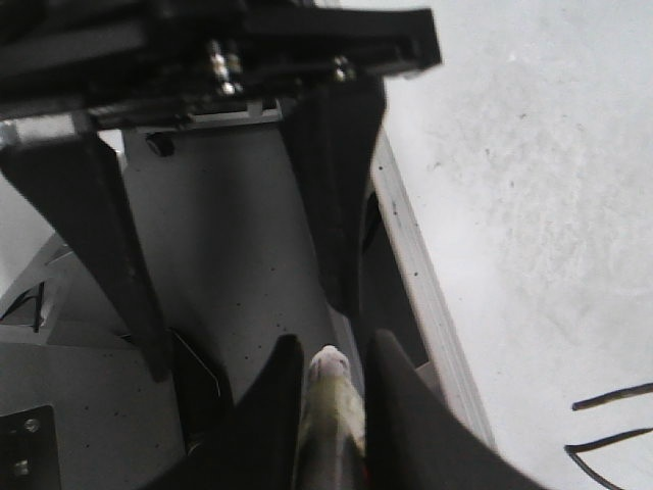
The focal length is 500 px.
Query: For this image, determine the depth of pixel column 259, row 212. Roughly is fine.
Result: 126 cm.
Query: Please tell me the depth of pixel column 67, row 286 as seen from the camera. Roughly is fine.
Result: 50 cm.
Query: What's the z-distance of pixel column 201, row 95 from the camera? Roughly is fine.
Result: 13 cm.
Query: Please report the distance between the lens and pixel column 403, row 192. Roughly is fine.
Result: 33 cm.
Query: Which one is closer up, pixel column 331, row 241 or pixel column 122, row 206?
Result: Pixel column 122, row 206.
